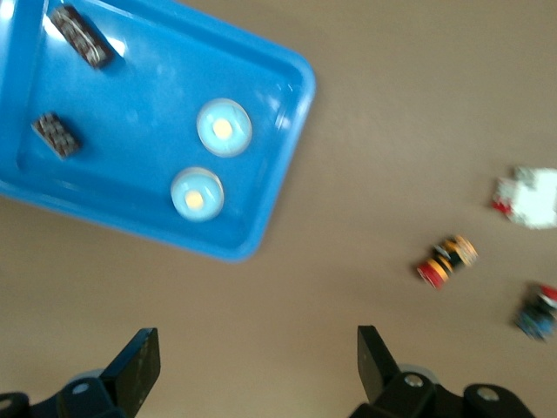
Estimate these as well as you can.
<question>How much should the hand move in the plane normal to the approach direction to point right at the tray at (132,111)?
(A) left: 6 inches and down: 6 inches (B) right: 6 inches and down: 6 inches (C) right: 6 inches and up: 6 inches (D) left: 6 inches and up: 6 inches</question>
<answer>D</answer>
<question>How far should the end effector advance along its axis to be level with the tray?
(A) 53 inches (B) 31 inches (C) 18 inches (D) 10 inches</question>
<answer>D</answer>
